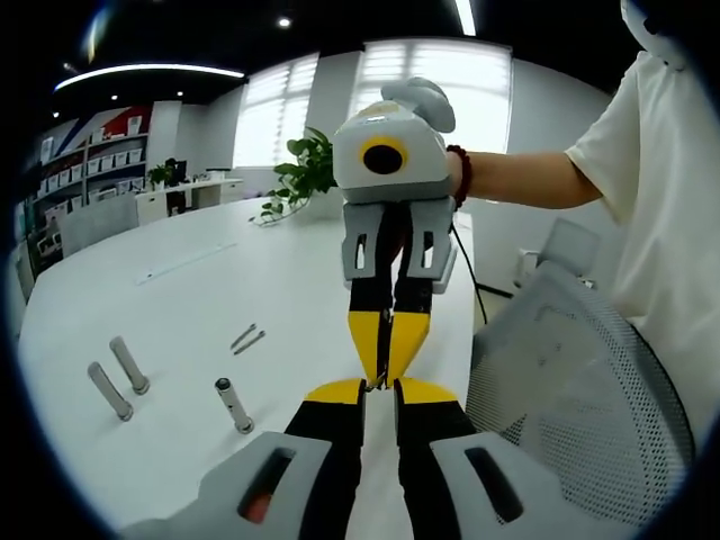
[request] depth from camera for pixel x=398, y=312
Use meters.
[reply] approximately 0.137m
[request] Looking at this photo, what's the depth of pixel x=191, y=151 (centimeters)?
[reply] approximately 335.7cm
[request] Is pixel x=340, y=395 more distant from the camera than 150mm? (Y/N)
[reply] N
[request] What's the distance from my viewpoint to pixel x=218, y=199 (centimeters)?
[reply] approximately 259.0cm
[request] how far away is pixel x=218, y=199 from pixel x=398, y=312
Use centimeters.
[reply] approximately 341.2cm
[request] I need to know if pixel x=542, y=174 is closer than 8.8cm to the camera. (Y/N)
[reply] N
